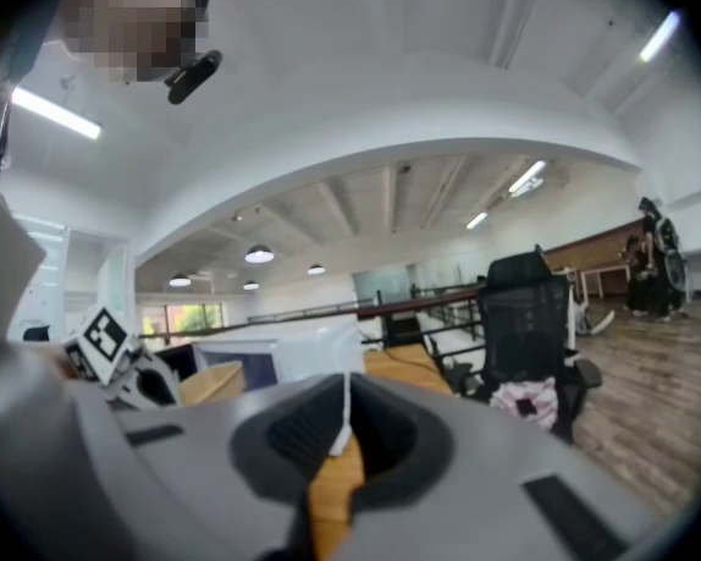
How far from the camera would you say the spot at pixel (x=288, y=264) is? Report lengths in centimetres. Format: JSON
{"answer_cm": 608.8}
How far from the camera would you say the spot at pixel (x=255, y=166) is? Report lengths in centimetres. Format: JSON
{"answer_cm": 146.5}
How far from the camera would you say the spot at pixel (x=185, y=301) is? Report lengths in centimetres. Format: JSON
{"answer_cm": 425.6}
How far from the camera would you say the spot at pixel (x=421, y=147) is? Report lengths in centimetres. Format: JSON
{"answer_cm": 128.5}
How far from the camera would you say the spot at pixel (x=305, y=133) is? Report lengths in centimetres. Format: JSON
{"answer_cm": 140.0}
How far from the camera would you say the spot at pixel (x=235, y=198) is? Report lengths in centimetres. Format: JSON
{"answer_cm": 151.0}
